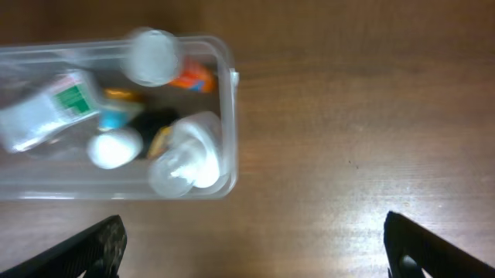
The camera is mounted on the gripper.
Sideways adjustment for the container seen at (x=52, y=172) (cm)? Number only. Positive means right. -26.0
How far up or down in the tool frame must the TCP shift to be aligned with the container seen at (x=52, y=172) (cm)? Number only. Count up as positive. -10.9
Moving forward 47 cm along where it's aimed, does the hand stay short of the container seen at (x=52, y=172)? No
